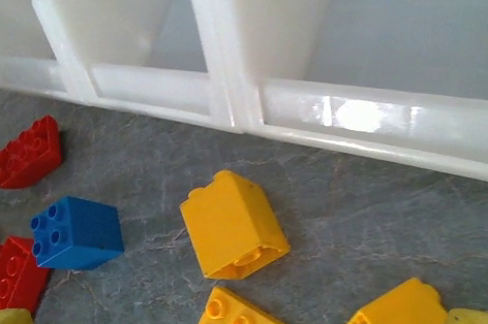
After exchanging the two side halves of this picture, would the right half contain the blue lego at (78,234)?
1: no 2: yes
2: yes

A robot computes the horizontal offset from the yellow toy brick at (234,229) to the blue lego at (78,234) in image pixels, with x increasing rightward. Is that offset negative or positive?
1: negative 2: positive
1: negative

